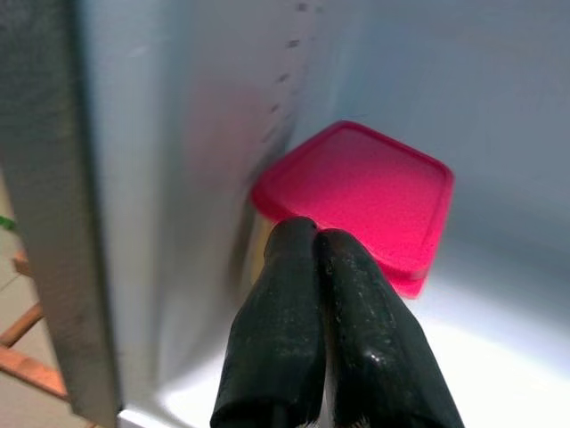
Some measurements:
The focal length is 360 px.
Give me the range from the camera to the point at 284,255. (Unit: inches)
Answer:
3.0 in.
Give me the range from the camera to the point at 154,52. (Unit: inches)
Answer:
2.8 in.
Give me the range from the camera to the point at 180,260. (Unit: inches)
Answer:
4.2 in.
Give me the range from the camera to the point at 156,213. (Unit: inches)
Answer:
3.5 in.
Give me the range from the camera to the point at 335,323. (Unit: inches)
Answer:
2.5 in.
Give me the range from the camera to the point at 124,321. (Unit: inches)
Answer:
4.3 in.
